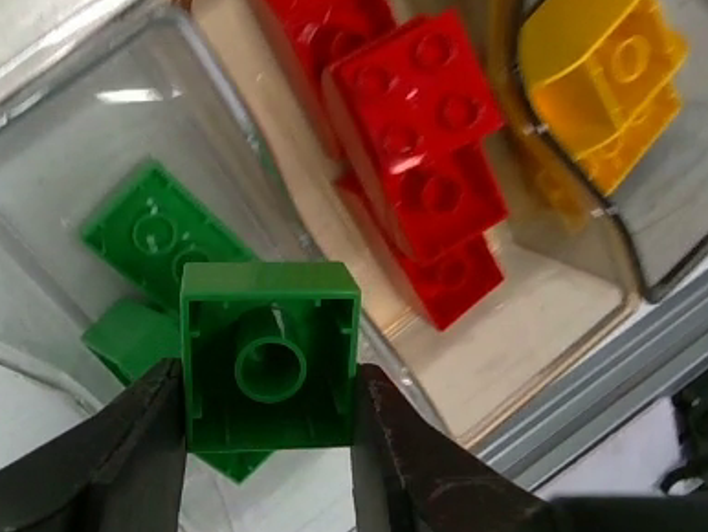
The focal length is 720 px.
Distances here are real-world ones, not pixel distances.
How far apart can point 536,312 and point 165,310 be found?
0.129 meters

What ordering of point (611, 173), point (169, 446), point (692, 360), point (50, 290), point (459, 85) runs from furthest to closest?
point (692, 360) > point (611, 173) > point (50, 290) > point (459, 85) > point (169, 446)

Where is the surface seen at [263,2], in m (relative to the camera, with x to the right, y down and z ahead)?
(-0.026, -0.073, 0.203)

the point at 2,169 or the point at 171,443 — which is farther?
the point at 2,169

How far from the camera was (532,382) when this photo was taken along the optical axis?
0.779 feet

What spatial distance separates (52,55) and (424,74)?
102 mm

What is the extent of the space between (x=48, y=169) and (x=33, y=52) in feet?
0.108

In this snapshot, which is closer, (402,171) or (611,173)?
(402,171)

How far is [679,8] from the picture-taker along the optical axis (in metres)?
0.251

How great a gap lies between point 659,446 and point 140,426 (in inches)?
13.60

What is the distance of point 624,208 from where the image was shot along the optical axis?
0.281 m

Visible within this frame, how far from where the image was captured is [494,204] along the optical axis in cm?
21.8

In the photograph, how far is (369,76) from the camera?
18.3cm

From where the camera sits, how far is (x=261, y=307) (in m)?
0.135

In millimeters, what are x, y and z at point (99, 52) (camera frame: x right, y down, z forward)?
(-51, -42, 141)

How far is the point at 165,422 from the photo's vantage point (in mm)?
113

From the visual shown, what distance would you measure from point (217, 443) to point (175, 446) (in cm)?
1.5

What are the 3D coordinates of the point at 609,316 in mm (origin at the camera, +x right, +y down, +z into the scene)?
(83, 17, 241)

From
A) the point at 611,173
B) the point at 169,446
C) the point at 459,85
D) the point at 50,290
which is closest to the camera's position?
the point at 169,446

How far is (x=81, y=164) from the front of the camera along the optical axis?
20.9cm

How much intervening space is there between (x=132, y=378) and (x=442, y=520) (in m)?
0.148

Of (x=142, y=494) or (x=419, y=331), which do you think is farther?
(x=419, y=331)

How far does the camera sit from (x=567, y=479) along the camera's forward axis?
358 mm
